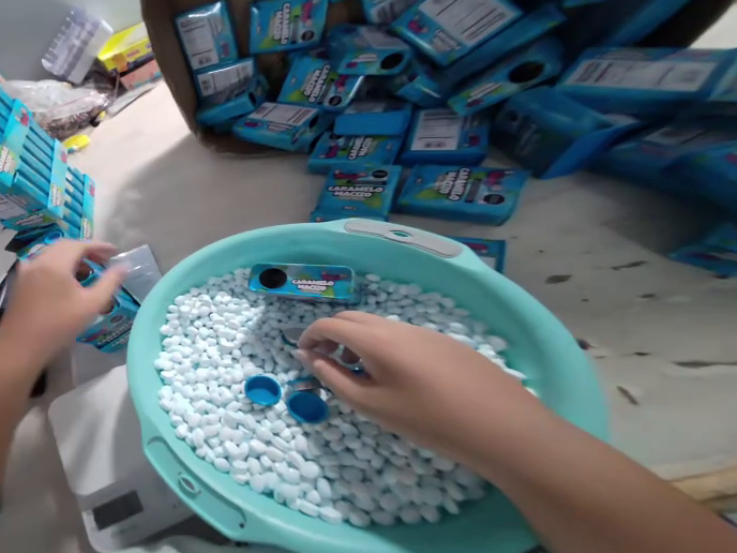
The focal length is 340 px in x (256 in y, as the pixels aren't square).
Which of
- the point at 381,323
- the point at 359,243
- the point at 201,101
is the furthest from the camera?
the point at 201,101

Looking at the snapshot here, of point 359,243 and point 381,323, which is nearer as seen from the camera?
point 381,323

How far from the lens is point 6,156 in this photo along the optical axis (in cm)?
25.1

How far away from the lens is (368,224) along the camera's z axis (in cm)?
36.3

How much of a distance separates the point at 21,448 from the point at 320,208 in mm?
536

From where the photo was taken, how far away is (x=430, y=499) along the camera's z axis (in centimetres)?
28.0

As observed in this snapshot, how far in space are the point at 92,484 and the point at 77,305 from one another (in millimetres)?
251

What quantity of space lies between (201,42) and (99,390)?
64.9cm

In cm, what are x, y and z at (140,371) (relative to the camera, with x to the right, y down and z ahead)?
(-17.9, 12.1, 27.1)

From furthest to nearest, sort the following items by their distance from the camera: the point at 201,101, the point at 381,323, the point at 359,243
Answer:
the point at 201,101 → the point at 359,243 → the point at 381,323

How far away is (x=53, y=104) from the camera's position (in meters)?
0.468

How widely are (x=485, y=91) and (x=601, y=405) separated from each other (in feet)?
1.326

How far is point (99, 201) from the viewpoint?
0.483 m

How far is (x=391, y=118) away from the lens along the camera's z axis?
50.2cm

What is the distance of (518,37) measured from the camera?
0.506m

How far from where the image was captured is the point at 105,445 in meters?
0.290

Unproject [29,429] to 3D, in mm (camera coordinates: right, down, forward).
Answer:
(-363, 263, 301)

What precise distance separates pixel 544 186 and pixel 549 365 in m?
0.294

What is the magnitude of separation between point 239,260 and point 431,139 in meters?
0.318

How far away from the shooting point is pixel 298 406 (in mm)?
289

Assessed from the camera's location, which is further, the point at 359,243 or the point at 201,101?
the point at 201,101

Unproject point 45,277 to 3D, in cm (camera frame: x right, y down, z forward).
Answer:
(-21.7, 0.6, 18.6)
